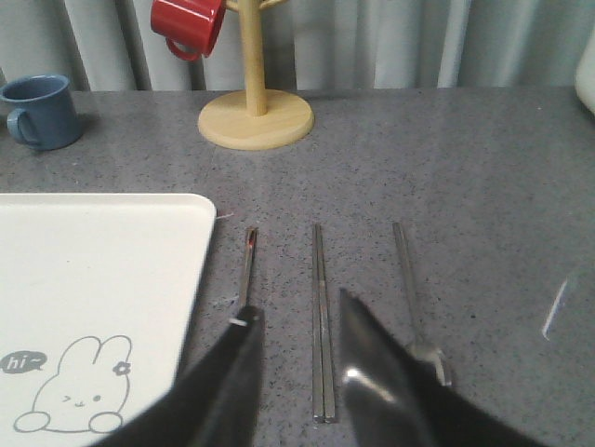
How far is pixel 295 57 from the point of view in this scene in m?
0.66

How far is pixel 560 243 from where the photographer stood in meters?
0.41

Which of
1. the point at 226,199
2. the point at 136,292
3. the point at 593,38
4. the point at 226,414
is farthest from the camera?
the point at 593,38

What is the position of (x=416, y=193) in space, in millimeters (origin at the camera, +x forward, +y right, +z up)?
(469, 124, 20)

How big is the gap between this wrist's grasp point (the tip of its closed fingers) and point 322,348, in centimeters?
22.1

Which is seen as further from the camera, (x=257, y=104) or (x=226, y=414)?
(x=257, y=104)

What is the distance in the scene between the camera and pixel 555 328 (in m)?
0.34

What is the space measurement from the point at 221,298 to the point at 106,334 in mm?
87

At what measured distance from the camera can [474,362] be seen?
1.040 ft

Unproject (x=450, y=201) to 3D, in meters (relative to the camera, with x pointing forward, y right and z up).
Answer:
(0.456, 0.155, 0.011)

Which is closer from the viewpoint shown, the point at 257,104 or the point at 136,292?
the point at 136,292

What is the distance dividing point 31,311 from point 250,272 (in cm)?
17.1

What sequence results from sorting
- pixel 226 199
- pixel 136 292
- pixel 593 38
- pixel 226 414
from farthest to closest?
pixel 593 38
pixel 226 199
pixel 136 292
pixel 226 414

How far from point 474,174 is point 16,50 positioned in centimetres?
65.7

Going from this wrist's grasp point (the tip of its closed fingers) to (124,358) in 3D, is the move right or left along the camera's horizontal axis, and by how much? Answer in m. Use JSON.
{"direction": "left", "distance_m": 0.122}

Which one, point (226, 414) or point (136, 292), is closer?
point (226, 414)

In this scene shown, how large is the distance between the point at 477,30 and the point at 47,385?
2.152ft

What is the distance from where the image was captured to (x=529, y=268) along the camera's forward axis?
1.258ft

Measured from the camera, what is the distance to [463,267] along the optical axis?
0.39m

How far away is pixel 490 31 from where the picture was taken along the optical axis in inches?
25.66

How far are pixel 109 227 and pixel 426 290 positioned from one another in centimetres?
29.1

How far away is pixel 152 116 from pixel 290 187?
0.25 metres

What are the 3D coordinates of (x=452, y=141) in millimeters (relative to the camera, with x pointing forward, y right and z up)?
(548, 188, 85)

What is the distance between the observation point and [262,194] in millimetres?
473

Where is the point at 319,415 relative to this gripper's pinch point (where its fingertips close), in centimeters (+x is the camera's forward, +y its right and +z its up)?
(17.2, 1.2, -9.5)

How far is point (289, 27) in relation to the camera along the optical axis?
25.36 inches

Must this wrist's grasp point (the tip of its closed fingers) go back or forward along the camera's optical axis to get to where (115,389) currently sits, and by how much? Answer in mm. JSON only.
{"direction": "forward", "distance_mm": 188}
